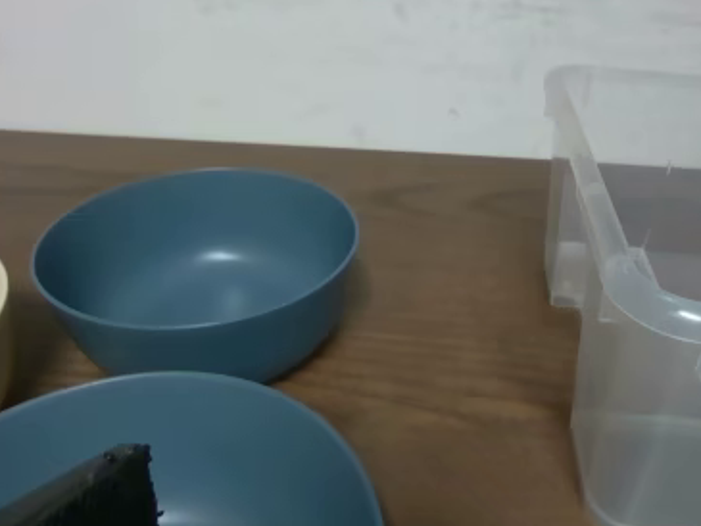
Operator: How far does the spot at pixel column 515, row 283 lie from the point of view of this shot (centimeters)? Digits only.
Robot: 41.5
Operator: Please tell me the depth of the spot at pixel column 352, row 242 as seen from the camera. [centimeters] Digits only.
Robot: 34.7
Operator: I need the actual distance from the spot at pixel column 29, row 475 to the spot at pixel column 667, row 484, not the on-screen one. [centimeters] Digits only.
Robot: 24.6
